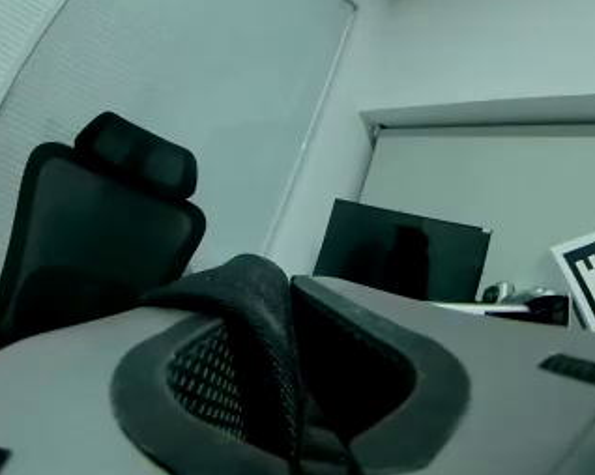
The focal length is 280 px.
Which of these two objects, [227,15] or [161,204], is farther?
[227,15]

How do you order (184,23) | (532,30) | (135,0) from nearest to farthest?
(135,0), (184,23), (532,30)

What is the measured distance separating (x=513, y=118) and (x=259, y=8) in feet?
4.246

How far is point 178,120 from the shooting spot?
929mm

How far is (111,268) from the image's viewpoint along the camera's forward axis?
2.335ft

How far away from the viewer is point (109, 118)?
633 mm

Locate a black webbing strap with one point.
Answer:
[249, 311]

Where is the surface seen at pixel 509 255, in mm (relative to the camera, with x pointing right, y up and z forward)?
(851, -120, 1047)

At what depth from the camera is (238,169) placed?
3.773ft

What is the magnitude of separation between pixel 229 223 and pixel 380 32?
5.032ft

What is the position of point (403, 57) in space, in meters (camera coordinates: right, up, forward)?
(0.646, 1.008, 1.365)

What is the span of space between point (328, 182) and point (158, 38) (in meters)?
1.061

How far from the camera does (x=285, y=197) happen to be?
134.6 cm

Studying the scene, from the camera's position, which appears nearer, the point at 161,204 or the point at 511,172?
the point at 161,204

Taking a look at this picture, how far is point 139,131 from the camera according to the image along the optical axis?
733mm

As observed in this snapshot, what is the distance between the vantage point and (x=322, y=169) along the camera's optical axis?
4.697 ft

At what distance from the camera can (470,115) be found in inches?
45.86

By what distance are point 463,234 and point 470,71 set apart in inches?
34.29
